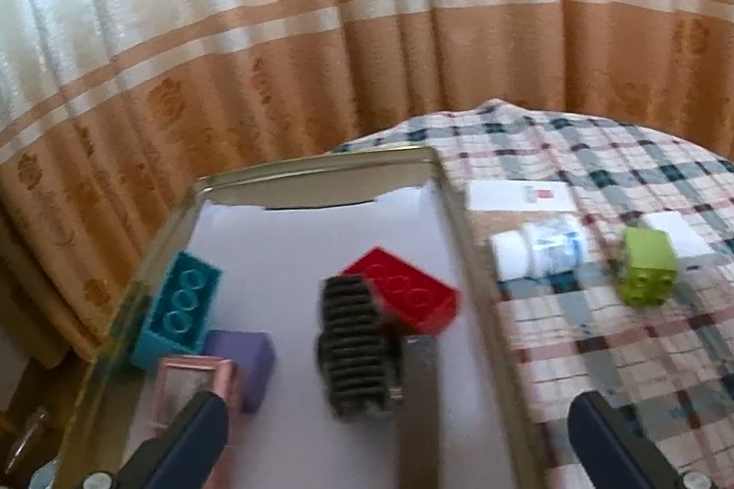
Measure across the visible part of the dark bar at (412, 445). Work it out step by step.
Physical size ≈ 1.7 cm
Endpoints: (396, 445), (441, 445)
Size in the image = 441 - 396 = 45 px
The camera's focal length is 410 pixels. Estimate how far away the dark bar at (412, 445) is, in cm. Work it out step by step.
Depth = focal length · physical size / size in the image = 410 · 1.7 / 45 = 15.5 cm
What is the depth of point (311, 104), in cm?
61.2
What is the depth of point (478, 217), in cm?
27.4
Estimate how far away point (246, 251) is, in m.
0.28
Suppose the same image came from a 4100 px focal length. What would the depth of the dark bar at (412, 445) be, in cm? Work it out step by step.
Depth = focal length · physical size / size in the image = 4100 · 1.7 / 45 = 154.9 cm
